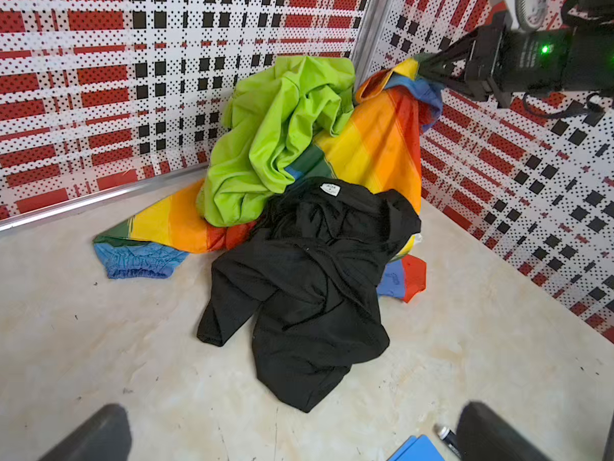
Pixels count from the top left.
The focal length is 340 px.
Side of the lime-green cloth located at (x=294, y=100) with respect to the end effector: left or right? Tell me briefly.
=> Right!
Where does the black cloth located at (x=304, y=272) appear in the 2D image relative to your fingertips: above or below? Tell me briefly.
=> The black cloth located at (x=304, y=272) appears above the fingertips in the 2D image.
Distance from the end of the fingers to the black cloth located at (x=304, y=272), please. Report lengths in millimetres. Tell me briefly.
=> Approximately 343 mm.
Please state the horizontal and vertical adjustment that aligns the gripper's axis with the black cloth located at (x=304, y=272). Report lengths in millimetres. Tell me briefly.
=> You'd move 23 mm to the right and 156 mm down.
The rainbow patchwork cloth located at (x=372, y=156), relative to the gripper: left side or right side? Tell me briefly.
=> Right, as far as I can tell.
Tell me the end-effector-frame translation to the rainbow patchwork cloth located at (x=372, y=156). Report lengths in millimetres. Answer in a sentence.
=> Go 123 mm to the right, 45 mm down and 413 mm forward.
